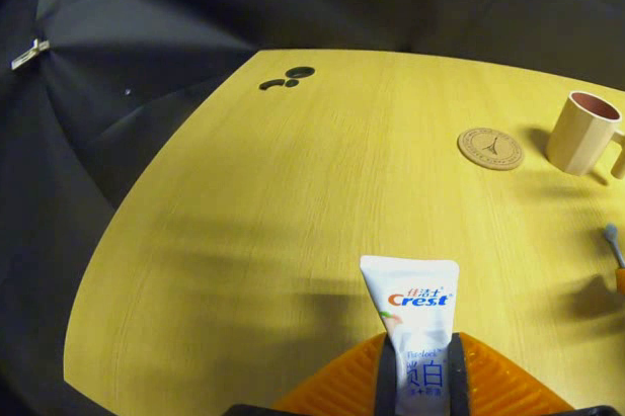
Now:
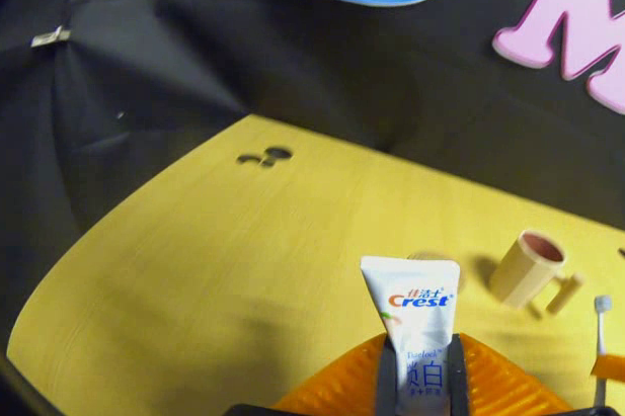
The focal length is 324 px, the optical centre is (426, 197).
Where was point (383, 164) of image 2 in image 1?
[409, 64]
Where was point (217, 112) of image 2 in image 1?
[226, 56]
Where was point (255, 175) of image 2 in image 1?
[280, 99]
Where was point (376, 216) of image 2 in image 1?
[418, 108]
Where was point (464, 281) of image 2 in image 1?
[524, 157]
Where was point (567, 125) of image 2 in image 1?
out of view
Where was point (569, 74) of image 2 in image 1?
out of view
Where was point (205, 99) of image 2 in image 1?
[209, 49]
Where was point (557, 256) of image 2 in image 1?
[612, 114]
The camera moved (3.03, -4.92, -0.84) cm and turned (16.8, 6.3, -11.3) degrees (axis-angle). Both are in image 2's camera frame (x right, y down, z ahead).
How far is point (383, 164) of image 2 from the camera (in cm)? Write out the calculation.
Same point in image 1: (409, 64)
Lens distortion: too large to triangulate
Depth ≈ 68.1 cm
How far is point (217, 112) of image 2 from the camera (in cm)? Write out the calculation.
Same point in image 1: (226, 56)
Lens distortion: too large to triangulate
Depth ≈ 57.2 cm
